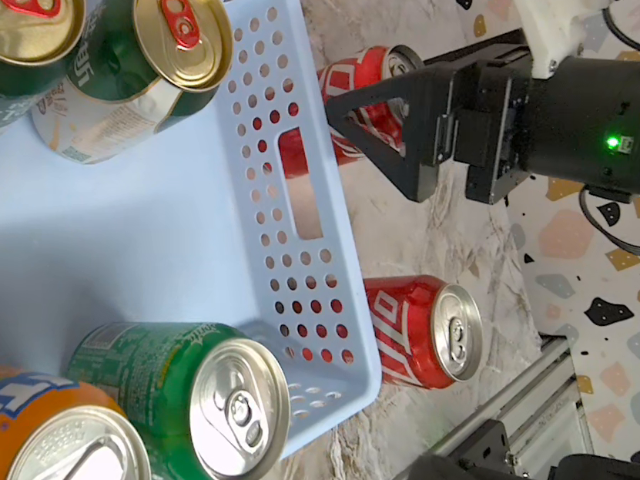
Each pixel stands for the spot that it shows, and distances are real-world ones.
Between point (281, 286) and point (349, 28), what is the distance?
26.8 cm

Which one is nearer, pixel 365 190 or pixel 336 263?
pixel 336 263

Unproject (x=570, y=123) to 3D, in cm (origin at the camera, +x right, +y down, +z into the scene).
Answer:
(10.8, -5.2, 28.2)

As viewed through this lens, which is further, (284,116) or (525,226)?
(525,226)

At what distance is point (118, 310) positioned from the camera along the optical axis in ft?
0.963

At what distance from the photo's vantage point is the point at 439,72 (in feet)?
0.892

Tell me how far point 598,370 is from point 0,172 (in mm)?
738

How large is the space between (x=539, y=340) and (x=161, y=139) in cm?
55.5

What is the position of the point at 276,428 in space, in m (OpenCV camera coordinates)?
(-0.020, 0.074, 0.230)

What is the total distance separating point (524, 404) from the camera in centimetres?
67.1

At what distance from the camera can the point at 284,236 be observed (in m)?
0.354

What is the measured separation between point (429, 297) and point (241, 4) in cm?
20.2

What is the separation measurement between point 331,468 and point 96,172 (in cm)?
27.7

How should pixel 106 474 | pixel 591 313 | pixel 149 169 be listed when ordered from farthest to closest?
pixel 591 313 → pixel 149 169 → pixel 106 474

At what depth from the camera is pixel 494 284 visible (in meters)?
0.670

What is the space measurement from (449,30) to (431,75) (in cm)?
43.5

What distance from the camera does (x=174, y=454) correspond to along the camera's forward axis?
0.650ft

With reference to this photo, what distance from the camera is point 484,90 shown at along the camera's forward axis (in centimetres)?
27.9

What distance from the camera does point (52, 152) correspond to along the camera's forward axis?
0.875 feet

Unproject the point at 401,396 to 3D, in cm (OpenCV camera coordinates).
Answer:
(6.2, 12.6, 50.9)

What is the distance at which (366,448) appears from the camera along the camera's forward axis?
463 mm

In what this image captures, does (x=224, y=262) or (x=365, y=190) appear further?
(x=365, y=190)

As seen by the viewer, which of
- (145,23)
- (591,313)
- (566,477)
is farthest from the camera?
(591,313)
